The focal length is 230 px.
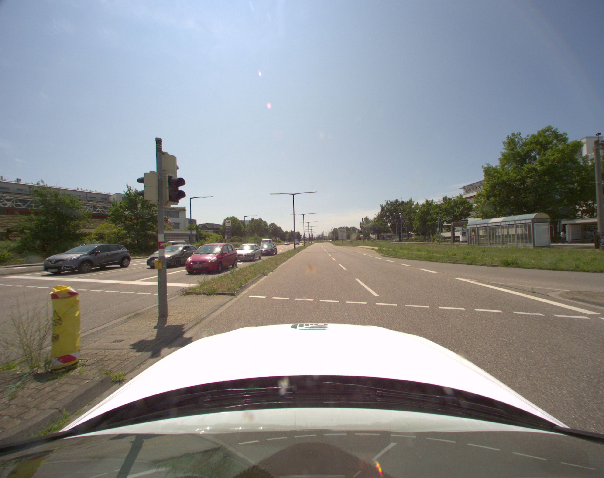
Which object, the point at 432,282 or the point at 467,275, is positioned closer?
the point at 432,282

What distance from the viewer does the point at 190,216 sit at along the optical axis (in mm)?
35927

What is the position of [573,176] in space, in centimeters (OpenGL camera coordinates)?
(3789, 860, -3205)

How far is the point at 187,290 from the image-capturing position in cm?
705

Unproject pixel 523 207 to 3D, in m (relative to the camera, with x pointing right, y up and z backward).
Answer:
(32.33, 4.44, -33.58)

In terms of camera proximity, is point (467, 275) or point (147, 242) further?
point (467, 275)

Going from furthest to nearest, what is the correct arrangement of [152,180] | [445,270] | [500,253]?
[500,253], [445,270], [152,180]

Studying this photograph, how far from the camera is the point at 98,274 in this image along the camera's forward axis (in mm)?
11735

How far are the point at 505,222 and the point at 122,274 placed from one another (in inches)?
1173

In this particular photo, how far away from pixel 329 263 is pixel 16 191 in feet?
273

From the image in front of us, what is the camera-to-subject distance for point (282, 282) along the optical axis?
8.42m

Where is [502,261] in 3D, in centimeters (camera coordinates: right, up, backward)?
(1074, -126, -1233)

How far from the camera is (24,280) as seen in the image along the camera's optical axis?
9.91 m

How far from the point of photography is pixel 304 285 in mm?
7825

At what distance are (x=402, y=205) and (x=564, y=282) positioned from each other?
63414 mm

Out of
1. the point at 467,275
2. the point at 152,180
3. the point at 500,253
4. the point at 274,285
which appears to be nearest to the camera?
the point at 152,180

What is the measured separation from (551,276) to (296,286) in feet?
32.6

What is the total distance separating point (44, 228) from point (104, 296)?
90.7 feet

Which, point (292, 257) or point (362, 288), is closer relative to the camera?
point (362, 288)

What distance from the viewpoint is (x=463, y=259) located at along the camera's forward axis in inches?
572

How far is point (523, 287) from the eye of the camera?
7.01 m

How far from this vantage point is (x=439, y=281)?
8.24 m

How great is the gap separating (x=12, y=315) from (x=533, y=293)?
12.7 m
